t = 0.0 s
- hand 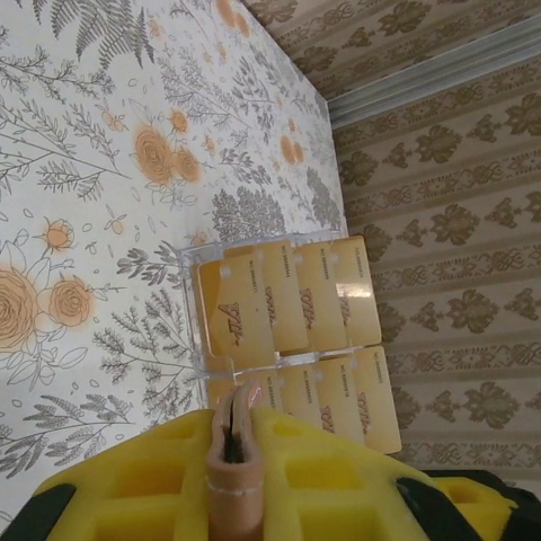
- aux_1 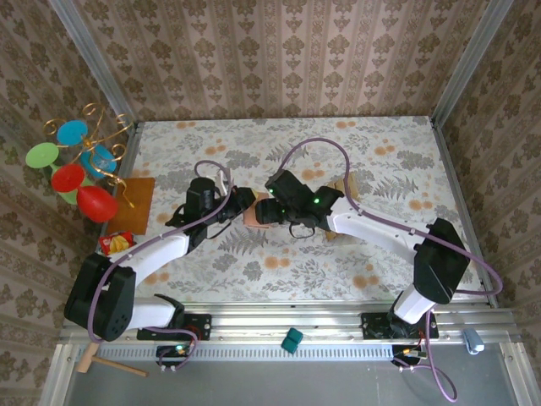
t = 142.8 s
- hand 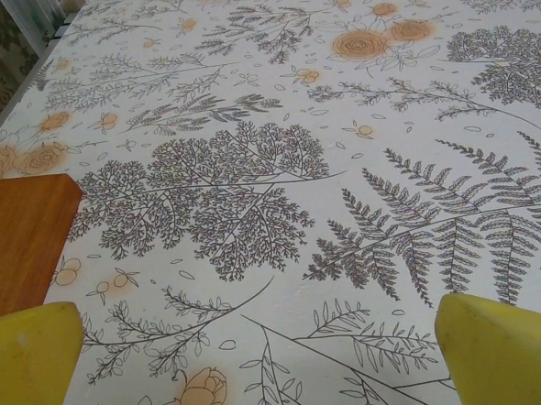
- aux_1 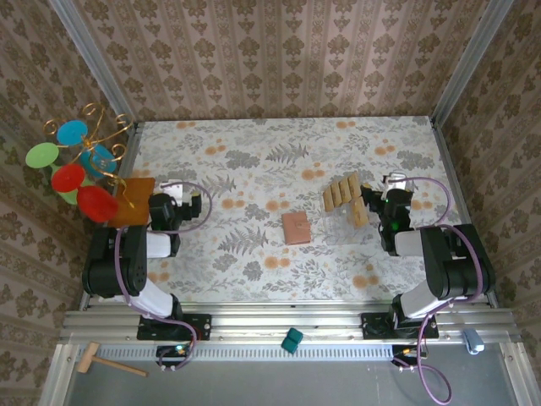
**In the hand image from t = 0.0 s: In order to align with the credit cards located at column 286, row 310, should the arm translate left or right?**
right

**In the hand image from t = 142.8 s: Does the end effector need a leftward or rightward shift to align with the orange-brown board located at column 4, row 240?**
left

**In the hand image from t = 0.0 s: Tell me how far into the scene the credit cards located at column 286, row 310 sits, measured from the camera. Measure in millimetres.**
341

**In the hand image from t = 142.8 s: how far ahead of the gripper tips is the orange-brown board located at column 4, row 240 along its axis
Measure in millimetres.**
81

